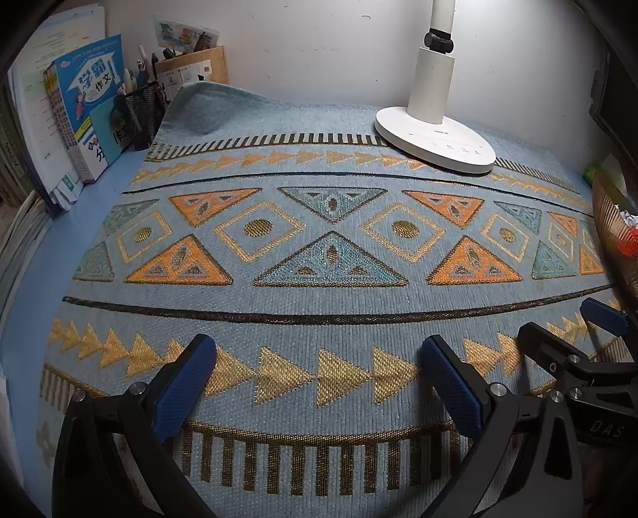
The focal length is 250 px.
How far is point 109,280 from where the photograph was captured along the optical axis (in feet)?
0.43

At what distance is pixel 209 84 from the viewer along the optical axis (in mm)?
206

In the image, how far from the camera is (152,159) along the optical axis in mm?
225

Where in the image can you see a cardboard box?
(195,68)

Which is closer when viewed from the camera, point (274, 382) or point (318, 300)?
point (274, 382)

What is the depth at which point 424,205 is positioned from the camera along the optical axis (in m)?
0.17

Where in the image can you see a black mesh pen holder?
(146, 112)

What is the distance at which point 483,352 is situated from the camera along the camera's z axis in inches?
4.15

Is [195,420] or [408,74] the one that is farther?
[408,74]

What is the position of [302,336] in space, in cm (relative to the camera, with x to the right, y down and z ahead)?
(-0.7, 3.4, 11.5)

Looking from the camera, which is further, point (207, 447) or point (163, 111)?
point (163, 111)

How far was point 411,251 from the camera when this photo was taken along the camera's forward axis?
5.75 inches

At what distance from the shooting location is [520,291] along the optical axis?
0.414 feet

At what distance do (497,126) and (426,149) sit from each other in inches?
10.23

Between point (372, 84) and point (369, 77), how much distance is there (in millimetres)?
12

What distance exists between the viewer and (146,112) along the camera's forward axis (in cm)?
22.9

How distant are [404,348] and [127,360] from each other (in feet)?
0.50

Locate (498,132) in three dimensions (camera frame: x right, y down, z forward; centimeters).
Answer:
(32.0, -23.5, 29.2)

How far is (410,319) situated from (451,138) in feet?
0.76

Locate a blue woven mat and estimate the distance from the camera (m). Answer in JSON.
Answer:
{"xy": [319, 311], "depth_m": 0.123}
